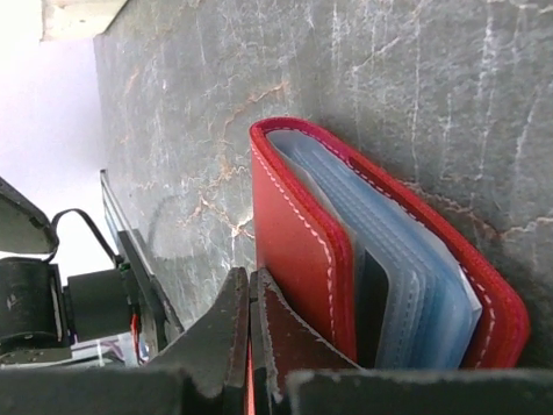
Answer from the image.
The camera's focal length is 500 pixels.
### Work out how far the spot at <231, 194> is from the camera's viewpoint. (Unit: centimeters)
about 19.2 cm

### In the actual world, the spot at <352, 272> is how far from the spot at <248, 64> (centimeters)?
about 8.9 cm

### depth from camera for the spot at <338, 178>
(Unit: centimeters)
about 10.4 cm

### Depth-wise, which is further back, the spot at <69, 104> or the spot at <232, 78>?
the spot at <69, 104>

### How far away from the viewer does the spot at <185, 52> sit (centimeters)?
about 21.4 cm

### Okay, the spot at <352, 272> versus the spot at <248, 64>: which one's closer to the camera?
the spot at <352, 272>

